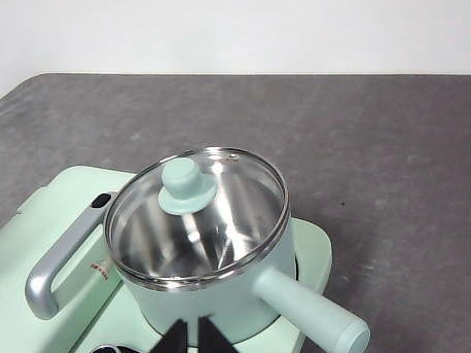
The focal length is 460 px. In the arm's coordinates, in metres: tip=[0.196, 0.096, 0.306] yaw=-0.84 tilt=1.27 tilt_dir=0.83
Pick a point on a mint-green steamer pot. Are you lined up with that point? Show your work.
Mint-green steamer pot: pixel (208, 291)
Where the gripper would land if lowered vertically: below the picture
Gap right in the picture ≈ -0.032 m
Gap up in the picture ≈ 0.153 m
Picture right, in the arm's axes = (cos(yaw), sin(yaw)) = (cos(-0.84), sin(-0.84)) = (0.667, -0.745)
Picture up, in the arm's axes = (-sin(yaw), cos(yaw)) = (0.745, 0.667)
Move = gap right × picture right + gap up × picture up = -0.032 × (0.667, -0.745) + 0.153 × (0.745, 0.667) = (0.093, 0.126) m
Target = tip + move = (0.196, 0.096) + (0.093, 0.126) = (0.289, 0.222) m
Distance to move = √(0.093² + 0.126²) = 0.157 m
Lined up (within 0.02 m)? 0.157 ≥ 0.02, so no
